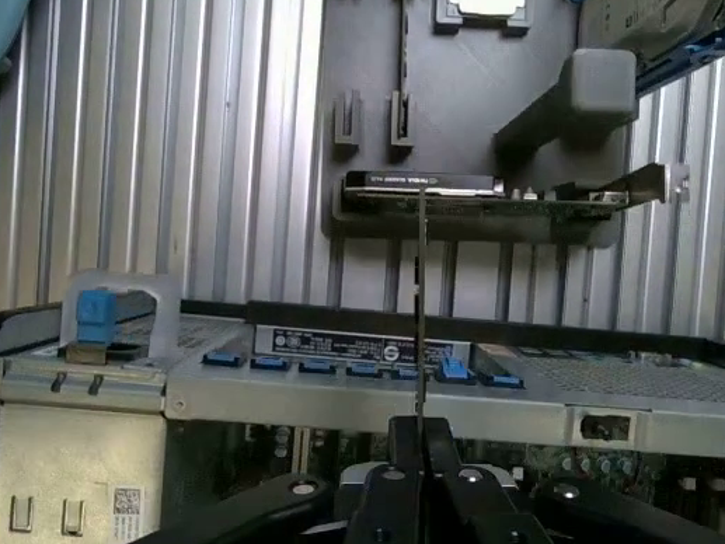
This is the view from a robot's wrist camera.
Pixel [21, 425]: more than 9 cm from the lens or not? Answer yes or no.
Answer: Yes
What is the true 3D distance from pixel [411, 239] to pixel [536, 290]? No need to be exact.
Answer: They're about 10 cm apart.
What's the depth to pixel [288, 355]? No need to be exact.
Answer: The camera is 37 cm from pixel [288, 355].
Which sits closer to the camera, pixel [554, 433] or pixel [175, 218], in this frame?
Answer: Pixel [554, 433] is in front.
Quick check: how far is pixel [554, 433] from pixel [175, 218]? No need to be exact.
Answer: Around 28 cm.
